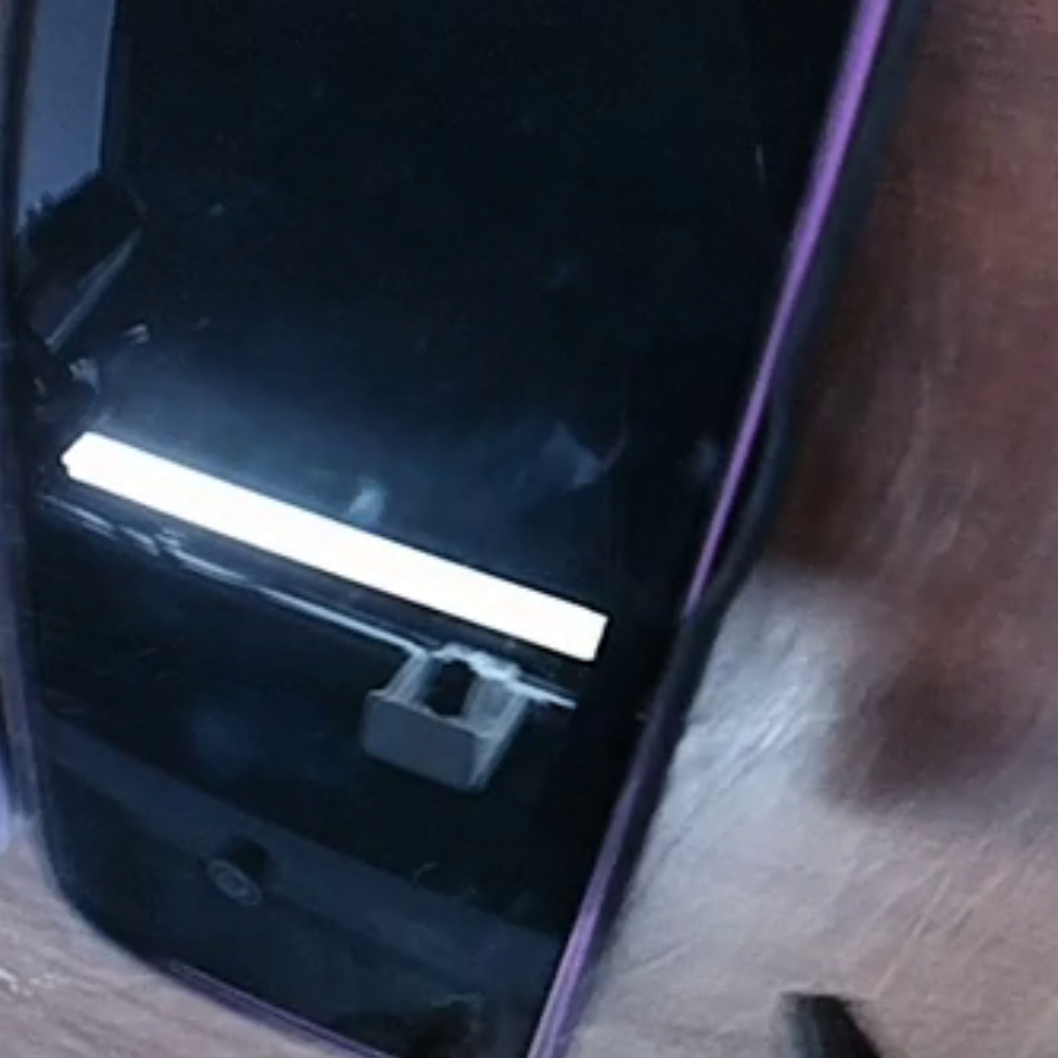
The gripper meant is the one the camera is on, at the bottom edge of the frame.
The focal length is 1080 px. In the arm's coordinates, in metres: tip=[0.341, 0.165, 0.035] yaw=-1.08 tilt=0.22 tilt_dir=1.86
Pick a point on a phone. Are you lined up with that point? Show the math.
Phone: at (452, 61)
Where the gripper would land: (683, 879)
Gap right in the image ≈ -0.014 m
Gap up in the image ≈ 0.086 m
Image right, in the arm's axes = (cos(yaw), sin(yaw)) = (cos(-1.08), sin(-1.08)) = (0.471, -0.882)
Image up, in the arm's axes = (-sin(yaw), cos(yaw)) = (0.882, 0.471)
Move = gap right · image right + gap up · image up = -0.014 · (0.471, -0.882) + 0.086 · (0.882, 0.471) = (0.069, 0.053) m
Goal = tip + move = (0.341, 0.165) + (0.069, 0.053) = (0.410, 0.218) m
Distance to move = √(0.069² + 0.053²) = 0.087 m
Lined up (within 0.02 m)? 0.087 ≥ 0.02, so no
